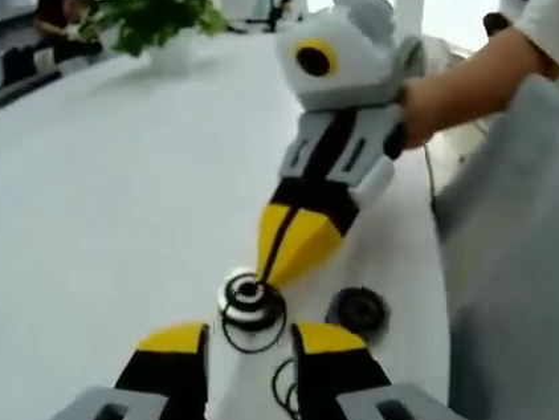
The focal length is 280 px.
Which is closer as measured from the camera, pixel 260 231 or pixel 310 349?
pixel 310 349

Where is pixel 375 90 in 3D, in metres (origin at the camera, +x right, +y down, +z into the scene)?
(0.061, -0.071, 0.155)

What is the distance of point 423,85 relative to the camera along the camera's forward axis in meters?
0.205

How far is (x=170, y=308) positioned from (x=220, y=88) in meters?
0.511

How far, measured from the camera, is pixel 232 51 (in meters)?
0.981

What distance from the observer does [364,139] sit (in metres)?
0.162

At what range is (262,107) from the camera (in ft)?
1.541

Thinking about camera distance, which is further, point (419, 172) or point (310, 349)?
point (419, 172)

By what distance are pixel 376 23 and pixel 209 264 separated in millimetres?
206

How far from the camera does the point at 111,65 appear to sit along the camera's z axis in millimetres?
866

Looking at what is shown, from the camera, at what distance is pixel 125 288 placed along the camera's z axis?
0.602 feet

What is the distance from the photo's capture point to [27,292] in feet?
0.517

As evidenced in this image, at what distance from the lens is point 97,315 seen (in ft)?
0.528

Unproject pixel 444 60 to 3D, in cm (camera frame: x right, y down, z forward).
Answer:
(308.4, -258.1, 391.3)

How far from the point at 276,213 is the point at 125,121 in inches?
15.40

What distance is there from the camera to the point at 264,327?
0.555 feet

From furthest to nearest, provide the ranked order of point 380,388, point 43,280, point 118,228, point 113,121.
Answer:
point 113,121 → point 118,228 → point 43,280 → point 380,388

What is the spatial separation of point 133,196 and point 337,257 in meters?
0.209

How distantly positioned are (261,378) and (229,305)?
51 mm

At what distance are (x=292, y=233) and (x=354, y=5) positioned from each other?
0.142 m

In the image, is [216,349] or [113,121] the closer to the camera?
[216,349]

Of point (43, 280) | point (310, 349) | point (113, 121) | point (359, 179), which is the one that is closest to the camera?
point (310, 349)

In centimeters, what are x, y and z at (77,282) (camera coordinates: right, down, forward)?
(-15.9, 6.2, 17.8)
